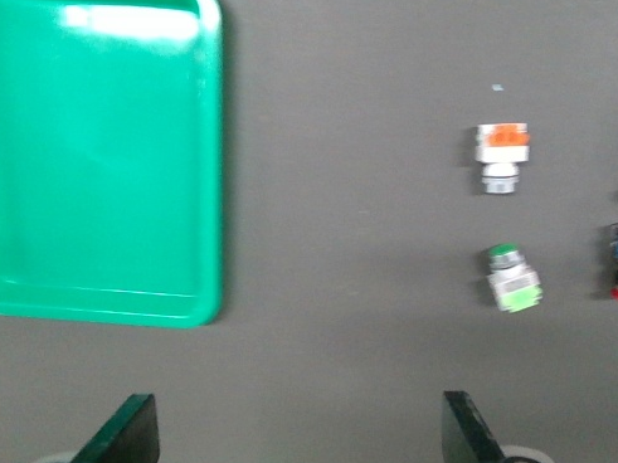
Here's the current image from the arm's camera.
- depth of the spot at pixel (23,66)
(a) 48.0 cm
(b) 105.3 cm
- (a)
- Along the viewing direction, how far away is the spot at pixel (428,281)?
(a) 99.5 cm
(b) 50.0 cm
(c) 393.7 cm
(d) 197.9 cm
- (b)
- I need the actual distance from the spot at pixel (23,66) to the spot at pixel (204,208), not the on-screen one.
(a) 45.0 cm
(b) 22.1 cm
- (b)
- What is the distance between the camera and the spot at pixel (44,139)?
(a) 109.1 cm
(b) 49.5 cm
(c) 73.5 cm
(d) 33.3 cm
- (b)
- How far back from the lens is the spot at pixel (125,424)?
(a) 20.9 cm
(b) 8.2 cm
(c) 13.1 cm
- (c)
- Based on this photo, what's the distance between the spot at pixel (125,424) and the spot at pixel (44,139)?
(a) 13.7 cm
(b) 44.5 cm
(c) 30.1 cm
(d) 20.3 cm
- (b)
